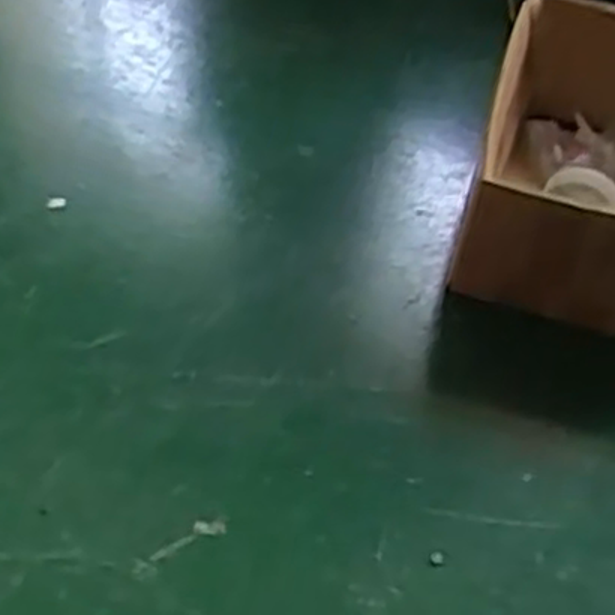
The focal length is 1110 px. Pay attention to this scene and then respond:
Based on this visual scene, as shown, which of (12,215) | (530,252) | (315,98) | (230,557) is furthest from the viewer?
(315,98)

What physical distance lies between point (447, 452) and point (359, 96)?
1.706 ft

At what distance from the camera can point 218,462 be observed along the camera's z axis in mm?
1068

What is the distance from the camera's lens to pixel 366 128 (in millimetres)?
1383

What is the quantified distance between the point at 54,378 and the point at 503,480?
468mm

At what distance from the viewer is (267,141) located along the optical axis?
1356 millimetres

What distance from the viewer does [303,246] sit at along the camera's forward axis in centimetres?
125.8

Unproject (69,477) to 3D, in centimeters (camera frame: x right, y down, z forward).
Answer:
(-22.9, 16.4, 105.7)

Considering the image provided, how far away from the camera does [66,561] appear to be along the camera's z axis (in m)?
1.005

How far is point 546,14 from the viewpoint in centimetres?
117.1

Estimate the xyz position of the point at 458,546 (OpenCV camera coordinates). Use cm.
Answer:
(14.2, 22.5, 103.3)

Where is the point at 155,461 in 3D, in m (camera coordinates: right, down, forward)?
(-0.148, 0.149, 1.070)

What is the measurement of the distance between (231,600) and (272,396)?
0.224m

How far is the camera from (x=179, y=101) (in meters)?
1.382

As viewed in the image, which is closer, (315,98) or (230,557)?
(230,557)

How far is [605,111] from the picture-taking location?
1.268 m

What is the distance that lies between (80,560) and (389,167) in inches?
23.96

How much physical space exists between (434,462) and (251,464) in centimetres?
17.9

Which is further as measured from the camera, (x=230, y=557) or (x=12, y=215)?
(x=12, y=215)

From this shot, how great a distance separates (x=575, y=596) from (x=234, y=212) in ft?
1.891

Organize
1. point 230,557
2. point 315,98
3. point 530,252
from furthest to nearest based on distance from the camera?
point 315,98
point 530,252
point 230,557

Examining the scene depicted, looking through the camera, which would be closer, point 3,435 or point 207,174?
point 3,435

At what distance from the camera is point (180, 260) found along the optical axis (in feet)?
4.125
